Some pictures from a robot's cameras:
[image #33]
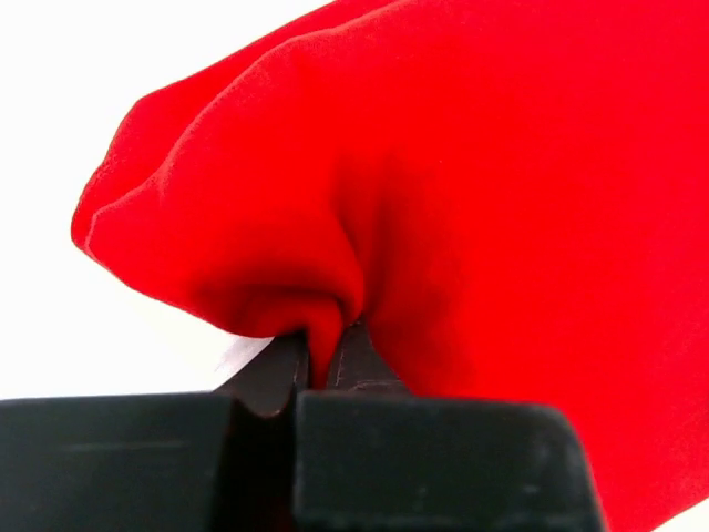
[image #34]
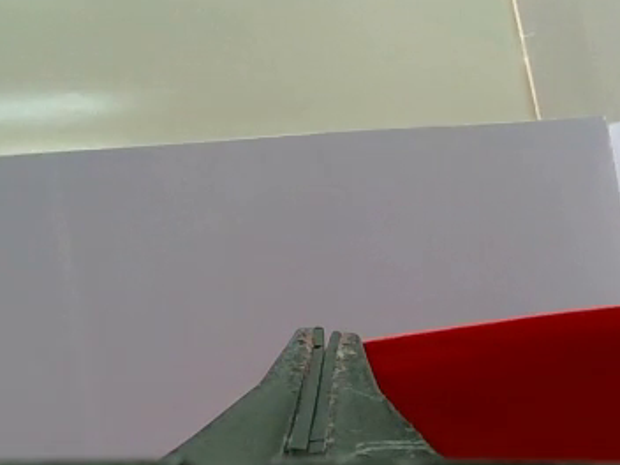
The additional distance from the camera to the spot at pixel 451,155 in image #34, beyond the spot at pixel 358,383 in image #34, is 87 centimeters.
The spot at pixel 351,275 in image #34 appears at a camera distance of 89 centimeters.
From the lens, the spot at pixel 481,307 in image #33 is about 14 centimeters away.
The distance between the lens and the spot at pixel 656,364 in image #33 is 16 centimeters.
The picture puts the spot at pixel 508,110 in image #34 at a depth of 118 centimeters.
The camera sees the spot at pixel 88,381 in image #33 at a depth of 15 centimeters.
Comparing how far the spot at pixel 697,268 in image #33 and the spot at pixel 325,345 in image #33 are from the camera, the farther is the spot at pixel 697,268 in image #33.
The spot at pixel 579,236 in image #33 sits 14 centimeters from the camera.
